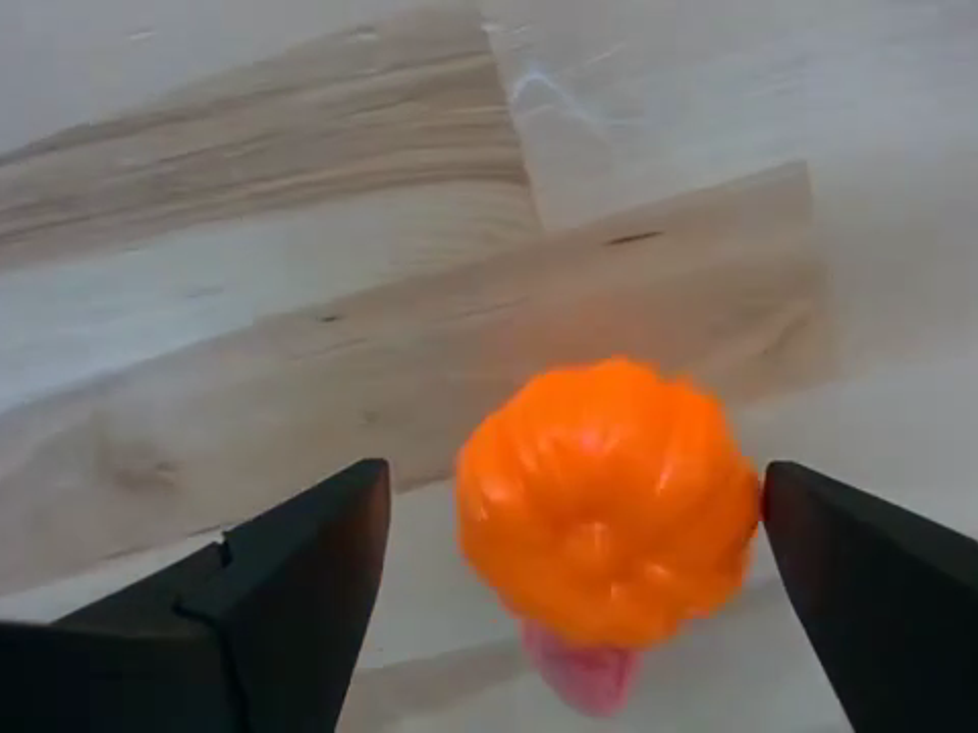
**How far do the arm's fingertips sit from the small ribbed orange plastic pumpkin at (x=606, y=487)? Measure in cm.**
1.4

